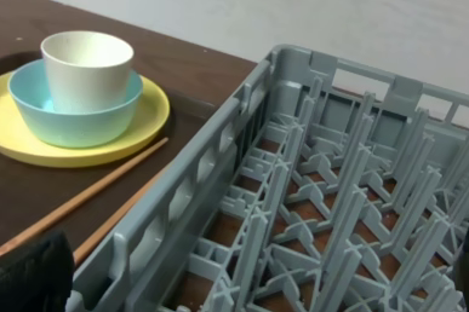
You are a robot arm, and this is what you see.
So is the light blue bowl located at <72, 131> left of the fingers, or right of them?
Left.
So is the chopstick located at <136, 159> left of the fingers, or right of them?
Left.
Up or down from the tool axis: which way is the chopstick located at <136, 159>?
Down.
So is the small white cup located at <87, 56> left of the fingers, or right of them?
Left.
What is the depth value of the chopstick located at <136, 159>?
36.9cm.
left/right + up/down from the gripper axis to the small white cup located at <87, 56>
Left by 16.2cm; down by 2.8cm.
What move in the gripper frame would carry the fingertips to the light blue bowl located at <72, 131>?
Left by 16.5cm; down by 8.1cm; forward by 23.6cm.
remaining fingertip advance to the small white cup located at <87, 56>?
28.7cm.
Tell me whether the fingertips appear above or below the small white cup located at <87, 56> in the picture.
Below.
